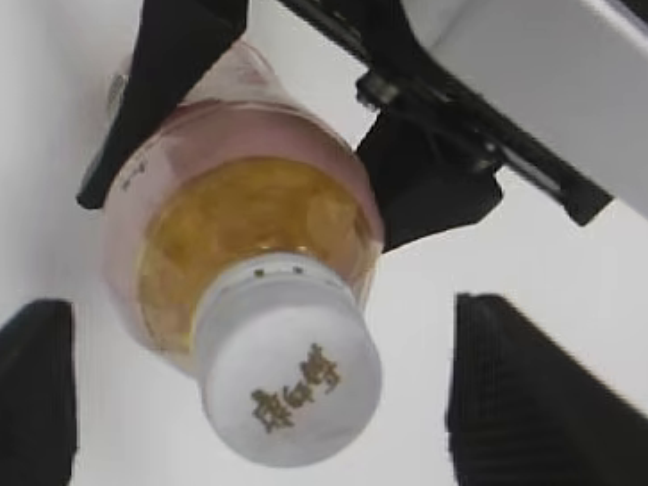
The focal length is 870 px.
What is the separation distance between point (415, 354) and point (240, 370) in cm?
33.0

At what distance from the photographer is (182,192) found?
0.644ft

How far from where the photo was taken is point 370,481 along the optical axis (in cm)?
47.1

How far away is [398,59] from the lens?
0.741 feet

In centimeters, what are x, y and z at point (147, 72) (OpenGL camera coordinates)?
(-4.7, 4.5, -22.6)

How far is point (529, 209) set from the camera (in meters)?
0.517

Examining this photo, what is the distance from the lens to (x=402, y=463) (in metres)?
0.484

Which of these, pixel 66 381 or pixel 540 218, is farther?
pixel 540 218

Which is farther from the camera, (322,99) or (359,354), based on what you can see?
(322,99)

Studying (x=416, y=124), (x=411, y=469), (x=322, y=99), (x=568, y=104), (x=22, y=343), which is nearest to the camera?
(x=22, y=343)

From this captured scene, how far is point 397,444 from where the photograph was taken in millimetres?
479

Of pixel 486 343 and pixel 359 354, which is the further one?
pixel 359 354

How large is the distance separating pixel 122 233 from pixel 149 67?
0.045 metres

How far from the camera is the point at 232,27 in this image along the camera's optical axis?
0.220 m

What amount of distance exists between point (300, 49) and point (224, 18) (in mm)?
184

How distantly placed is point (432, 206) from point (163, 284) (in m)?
0.093

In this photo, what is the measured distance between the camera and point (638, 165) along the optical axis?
16.1 cm

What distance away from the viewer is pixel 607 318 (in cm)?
58.4

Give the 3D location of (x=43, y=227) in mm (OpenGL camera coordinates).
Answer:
(-108, 6, -335)

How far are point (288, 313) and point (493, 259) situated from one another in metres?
0.365

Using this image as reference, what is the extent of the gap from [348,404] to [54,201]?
0.689 ft

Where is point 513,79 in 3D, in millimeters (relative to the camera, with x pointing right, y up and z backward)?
(32, 28, -151)

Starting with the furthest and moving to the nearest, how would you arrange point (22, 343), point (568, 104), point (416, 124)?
point (416, 124) > point (568, 104) > point (22, 343)
